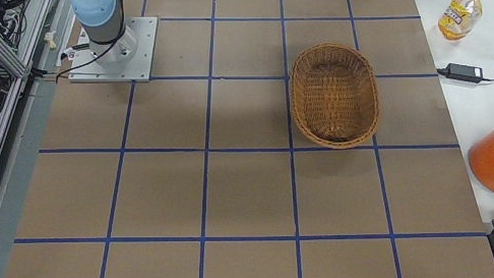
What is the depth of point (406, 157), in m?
1.046
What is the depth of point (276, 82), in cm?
116.9
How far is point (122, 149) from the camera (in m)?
1.067
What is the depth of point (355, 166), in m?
1.033
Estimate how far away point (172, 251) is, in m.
0.931
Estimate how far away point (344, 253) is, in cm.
92.8
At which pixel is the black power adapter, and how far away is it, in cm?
(470, 72), 125.4 cm
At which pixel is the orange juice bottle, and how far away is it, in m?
(461, 15), 1.262 m
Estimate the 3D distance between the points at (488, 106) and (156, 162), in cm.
105.9
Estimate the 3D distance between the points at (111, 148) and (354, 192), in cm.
68.3
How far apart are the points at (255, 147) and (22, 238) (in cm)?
63.8
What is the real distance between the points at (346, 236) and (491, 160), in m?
0.453
